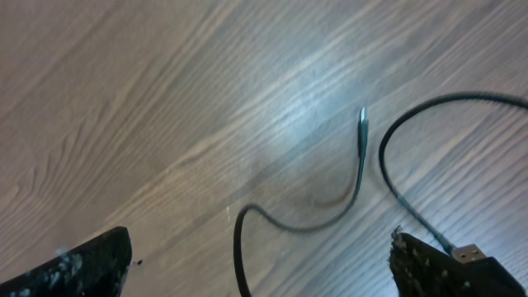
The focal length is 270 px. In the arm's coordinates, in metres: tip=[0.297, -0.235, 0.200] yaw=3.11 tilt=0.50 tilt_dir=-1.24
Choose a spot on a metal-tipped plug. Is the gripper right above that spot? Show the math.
Metal-tipped plug: at (362, 124)
Going straight down, the gripper lands at: (299, 181)
Error right in the image ≈ 0.066 m
Error up in the image ≈ 0.062 m
Image right, in the arm's axes = (cos(yaw), sin(yaw)) = (cos(3.11), sin(3.11)) = (-1.000, 0.032)
Image up, in the arm's axes = (-sin(yaw), cos(yaw)) = (-0.032, -1.000)
Move = error right · image right + error up · image up = 0.066 · (-1.000, 0.032) + 0.062 · (-0.032, -1.000) = (-0.068, -0.060) m
New position = tip + move = (0.297, -0.235) + (-0.068, -0.060) = (0.229, -0.295) m
Distance to move = √((-0.068)² + (-0.060)²) = 0.091 m
Lined up (within 0.02 m)? 0.091 ≥ 0.02, so no
